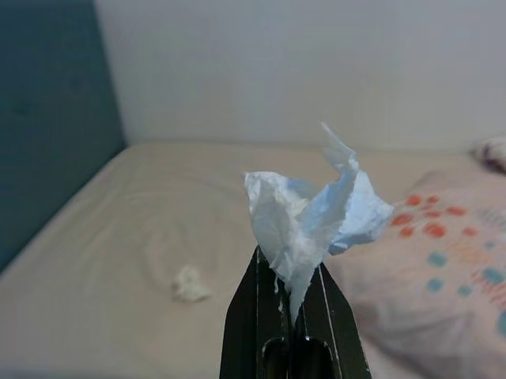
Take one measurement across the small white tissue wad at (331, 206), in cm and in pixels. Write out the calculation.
Real size ≈ 3.5 cm
Opposite edges: (263, 253), (369, 181)
Size in pixels = √((369 − 263)² + (253 − 181)²) = 128 px
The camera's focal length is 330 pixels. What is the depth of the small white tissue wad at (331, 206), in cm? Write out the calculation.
Depth = focal length × real size / size in pixels = 330 × 3.5 / 128 = 9.0 cm
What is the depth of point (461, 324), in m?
0.416
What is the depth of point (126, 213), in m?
0.801
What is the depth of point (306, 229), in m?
0.082
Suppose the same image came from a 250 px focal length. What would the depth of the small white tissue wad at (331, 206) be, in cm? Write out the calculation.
Depth = focal length × real size / size in pixels = 250 × 3.5 / 128 = 6.8 cm
